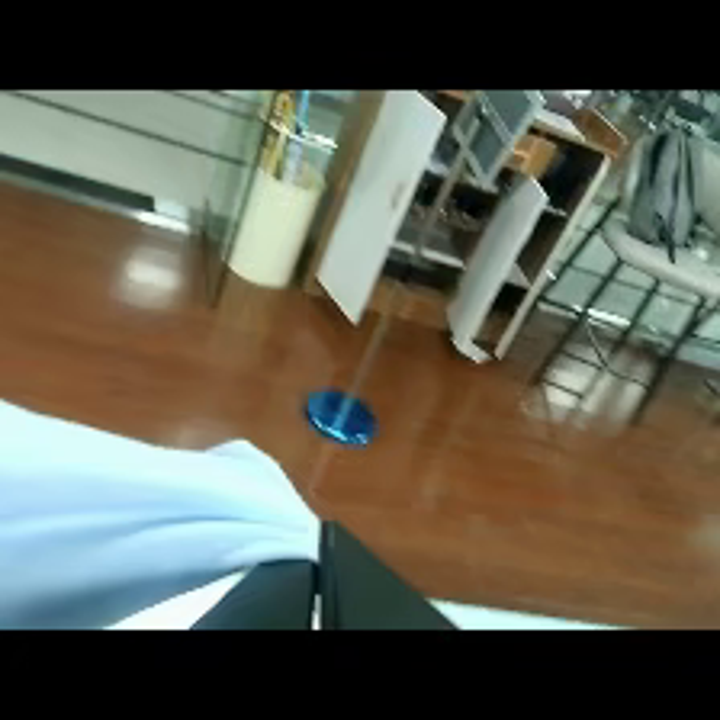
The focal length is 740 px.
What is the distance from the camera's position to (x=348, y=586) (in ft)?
0.50

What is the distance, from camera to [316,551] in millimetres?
175

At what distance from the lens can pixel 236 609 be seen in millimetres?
141

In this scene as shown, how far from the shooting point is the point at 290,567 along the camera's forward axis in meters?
0.16

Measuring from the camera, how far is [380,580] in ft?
0.51

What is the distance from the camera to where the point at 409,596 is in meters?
0.15

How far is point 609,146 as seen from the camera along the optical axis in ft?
9.54
